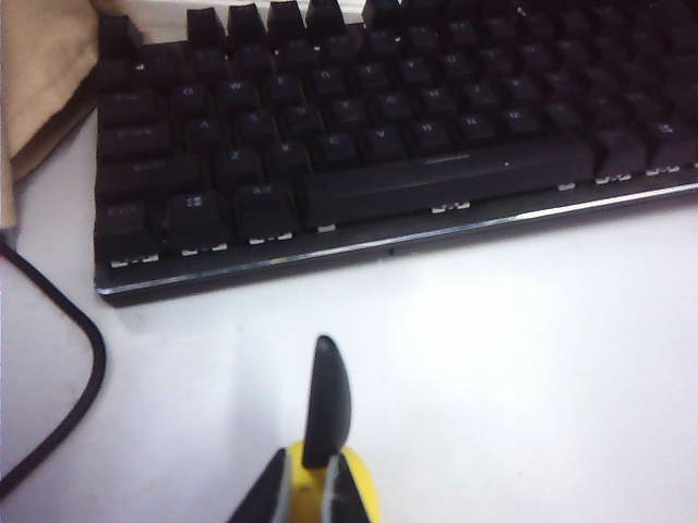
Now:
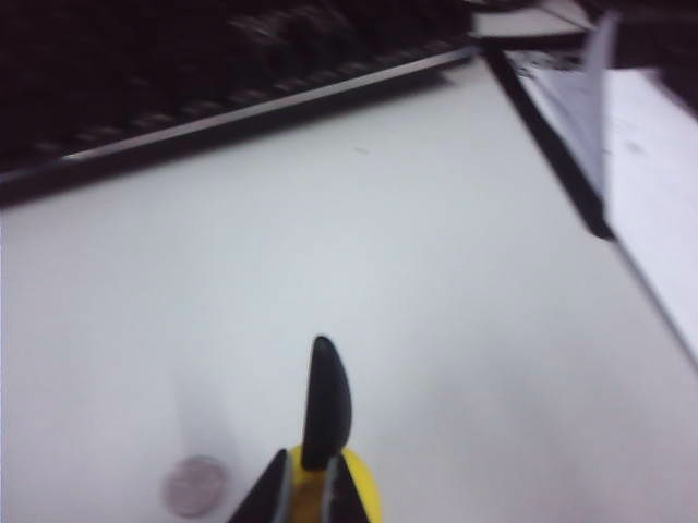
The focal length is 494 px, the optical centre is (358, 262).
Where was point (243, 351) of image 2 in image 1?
out of view
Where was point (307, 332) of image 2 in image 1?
out of view
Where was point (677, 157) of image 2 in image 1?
out of view
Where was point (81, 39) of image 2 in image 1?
[595, 73]
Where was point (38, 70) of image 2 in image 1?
[565, 103]
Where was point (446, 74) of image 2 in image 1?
out of view
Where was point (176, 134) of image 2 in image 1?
[682, 188]
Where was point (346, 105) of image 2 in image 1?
out of view
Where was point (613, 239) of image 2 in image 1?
out of view
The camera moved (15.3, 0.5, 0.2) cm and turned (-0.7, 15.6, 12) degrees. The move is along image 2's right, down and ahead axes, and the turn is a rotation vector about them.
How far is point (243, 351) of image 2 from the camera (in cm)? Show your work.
Same point in image 1: out of view, so can't triangulate
Depth by eye ~ 19.3 cm
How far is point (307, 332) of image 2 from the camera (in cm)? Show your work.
Same point in image 1: out of view, so can't triangulate
Depth by eye ~ 20.2 cm
